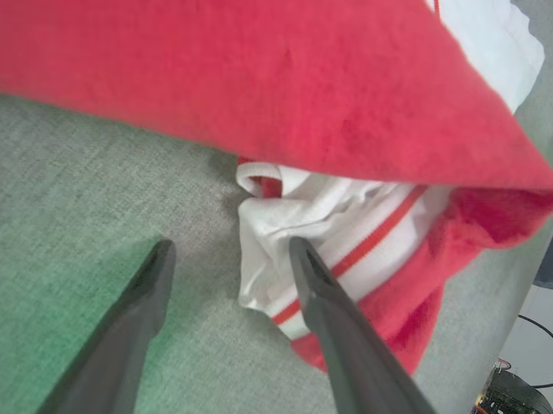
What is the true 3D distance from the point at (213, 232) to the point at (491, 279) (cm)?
23.5
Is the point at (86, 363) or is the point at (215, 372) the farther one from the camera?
point at (215, 372)
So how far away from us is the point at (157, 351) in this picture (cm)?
11.2
